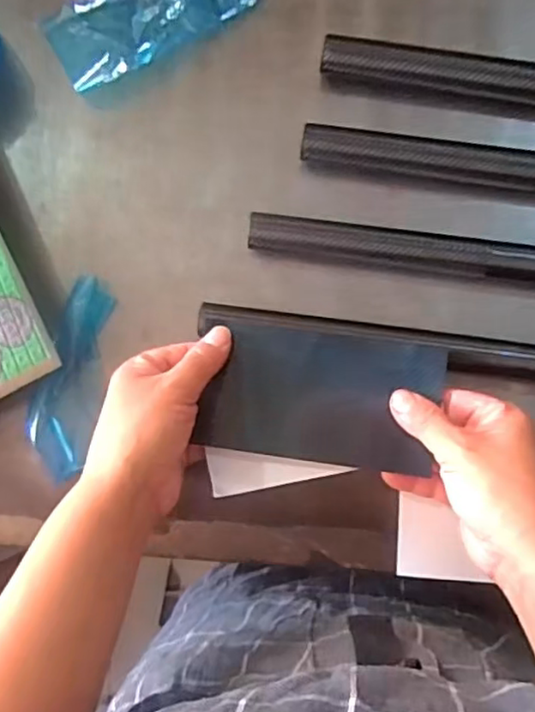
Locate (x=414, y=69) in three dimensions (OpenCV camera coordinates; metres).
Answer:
(0.094, -0.184, 0.420)

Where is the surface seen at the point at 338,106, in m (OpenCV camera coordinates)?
(0.047, -0.167, 0.437)

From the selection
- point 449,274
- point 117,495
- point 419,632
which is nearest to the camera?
point 117,495

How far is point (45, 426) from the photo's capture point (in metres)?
0.43

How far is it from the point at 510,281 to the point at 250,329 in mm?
166

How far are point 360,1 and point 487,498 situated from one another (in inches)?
13.12

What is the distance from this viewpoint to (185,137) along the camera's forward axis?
17.65 inches

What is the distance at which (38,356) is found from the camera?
0.40 metres

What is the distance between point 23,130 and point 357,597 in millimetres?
402

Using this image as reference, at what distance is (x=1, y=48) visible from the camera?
0.44 m

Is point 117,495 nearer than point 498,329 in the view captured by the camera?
Yes

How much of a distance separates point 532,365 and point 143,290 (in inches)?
10.04

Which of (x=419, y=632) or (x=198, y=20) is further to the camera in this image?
(x=198, y=20)

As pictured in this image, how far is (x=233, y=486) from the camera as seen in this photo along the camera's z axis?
407 millimetres

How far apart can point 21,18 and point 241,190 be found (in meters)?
0.20

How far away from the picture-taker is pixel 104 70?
0.45 m

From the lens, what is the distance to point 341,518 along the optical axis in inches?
16.59

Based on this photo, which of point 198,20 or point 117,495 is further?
point 198,20

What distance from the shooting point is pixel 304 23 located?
1.438 feet

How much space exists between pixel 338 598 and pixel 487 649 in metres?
0.10

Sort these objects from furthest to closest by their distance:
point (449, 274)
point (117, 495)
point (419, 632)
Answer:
point (449, 274), point (419, 632), point (117, 495)

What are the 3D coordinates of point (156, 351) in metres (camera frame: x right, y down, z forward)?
(-0.069, -0.003, 0.398)

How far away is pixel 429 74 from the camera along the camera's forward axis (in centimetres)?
42.1
